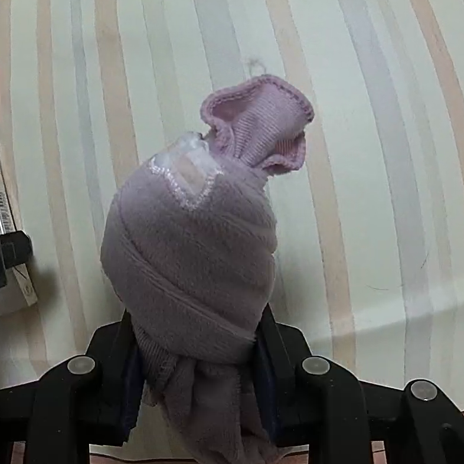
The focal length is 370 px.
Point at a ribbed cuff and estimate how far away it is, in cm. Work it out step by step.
Location: (258, 133)
Edge pixels: (203, 102), (304, 136)
Size in pixels = sqrt((304 - 203)**2 + (136 - 102)**2) = 107 px
Actual size ~ 2.7 cm
Distance = focal length * actual size / size in pixels = 370 * 2.7 / 107 = 9.3 cm
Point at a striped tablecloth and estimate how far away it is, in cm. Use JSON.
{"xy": [347, 38], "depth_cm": 16.1}
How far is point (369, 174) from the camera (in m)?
0.160
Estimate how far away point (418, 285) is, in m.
0.153
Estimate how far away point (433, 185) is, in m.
0.152
